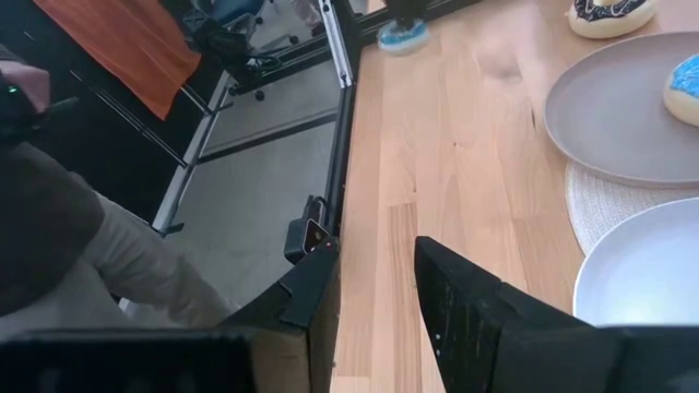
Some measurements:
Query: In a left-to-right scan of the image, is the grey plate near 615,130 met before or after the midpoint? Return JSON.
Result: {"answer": "after"}
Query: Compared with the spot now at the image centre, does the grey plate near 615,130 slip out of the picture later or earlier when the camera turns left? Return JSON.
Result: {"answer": "earlier"}
